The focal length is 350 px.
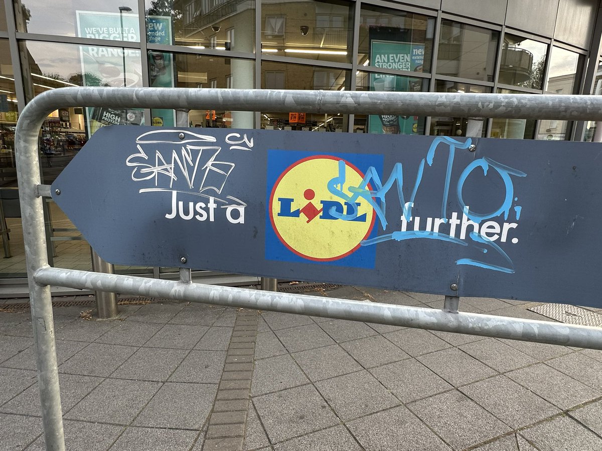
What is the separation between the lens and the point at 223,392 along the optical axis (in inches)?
104

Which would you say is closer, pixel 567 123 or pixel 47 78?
pixel 47 78

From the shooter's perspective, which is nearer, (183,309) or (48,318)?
(48,318)

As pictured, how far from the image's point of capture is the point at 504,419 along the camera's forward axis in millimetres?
2443

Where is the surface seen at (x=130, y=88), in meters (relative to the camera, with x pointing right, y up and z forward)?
(-0.61, 0.49, 1.25)

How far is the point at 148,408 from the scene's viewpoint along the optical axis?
2465 mm

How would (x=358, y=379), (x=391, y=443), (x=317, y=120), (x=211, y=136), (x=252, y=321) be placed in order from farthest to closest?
(x=317, y=120) > (x=252, y=321) > (x=358, y=379) > (x=391, y=443) > (x=211, y=136)

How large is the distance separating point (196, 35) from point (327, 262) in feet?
15.3

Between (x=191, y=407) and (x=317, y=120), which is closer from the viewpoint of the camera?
(x=191, y=407)

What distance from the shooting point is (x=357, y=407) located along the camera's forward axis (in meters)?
2.52

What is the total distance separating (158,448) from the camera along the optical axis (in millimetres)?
2119

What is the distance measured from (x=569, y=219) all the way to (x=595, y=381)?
2.83 meters

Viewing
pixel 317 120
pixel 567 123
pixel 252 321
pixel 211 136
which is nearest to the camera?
pixel 211 136

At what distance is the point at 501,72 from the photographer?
6.33 metres

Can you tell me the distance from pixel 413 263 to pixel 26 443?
2581 millimetres

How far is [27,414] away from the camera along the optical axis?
7.86 ft

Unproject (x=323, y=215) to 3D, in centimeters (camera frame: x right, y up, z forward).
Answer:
(8, 4, 120)

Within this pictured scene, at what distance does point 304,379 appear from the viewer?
9.35 feet

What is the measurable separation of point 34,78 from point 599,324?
24.4 feet

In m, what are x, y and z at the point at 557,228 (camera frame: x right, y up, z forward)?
(0.82, -0.01, 1.11)

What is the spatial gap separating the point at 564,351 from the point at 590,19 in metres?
7.41

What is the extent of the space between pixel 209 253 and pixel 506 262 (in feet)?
3.42

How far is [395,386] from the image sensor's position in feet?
9.13
